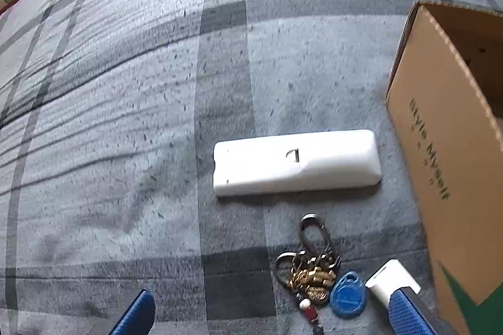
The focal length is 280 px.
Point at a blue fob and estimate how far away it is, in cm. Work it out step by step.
Location: (347, 295)
Edges: (336, 315), (362, 279)
Apparent size = √((362 - 336)² + (315 - 279)²) = 44 px
Real size ≈ 3.3 cm
Distance from the camera = focal length × real size / apparent size = 280 × 3.3 / 44 = 21.0 cm
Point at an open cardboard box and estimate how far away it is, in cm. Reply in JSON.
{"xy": [454, 185], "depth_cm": 15.0}
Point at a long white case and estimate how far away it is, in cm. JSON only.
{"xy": [296, 168], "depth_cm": 21.4}
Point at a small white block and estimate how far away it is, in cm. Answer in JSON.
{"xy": [391, 281], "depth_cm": 18.2}
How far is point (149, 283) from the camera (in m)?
0.22
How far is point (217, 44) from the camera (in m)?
0.27
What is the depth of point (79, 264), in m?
0.23
